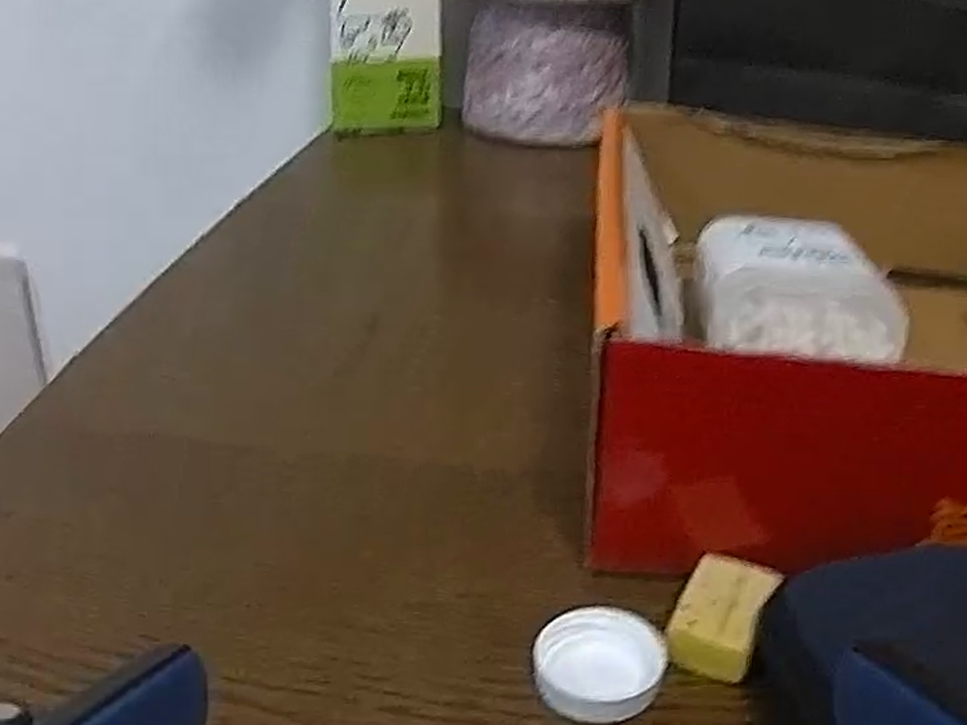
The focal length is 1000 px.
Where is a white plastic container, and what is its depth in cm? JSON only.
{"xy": [797, 288], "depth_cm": 32.9}
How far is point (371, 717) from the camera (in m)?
0.221
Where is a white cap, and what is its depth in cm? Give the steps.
Position in the image: (599, 663)
Edges: (531, 666), (668, 666)
Apparent size = 668 - 531 = 137 px
Actual size ~ 3.1 cm
Depth = focal length * actual size / apparent size = 1000 * 3.1 / 137 = 22.6 cm
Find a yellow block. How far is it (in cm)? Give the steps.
Position in the image: (721, 602)
Edges: (676, 602), (757, 632)
Apparent size = sqrt((757 - 676)**2 + (632 - 602)**2) = 86 px
Actual size ~ 2.1 cm
Depth = focal length * actual size / apparent size = 1000 * 2.1 / 86 = 24.4 cm
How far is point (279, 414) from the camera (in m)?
0.331
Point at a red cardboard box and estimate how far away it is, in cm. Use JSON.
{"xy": [930, 448], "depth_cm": 22.9}
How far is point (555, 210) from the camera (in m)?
0.508
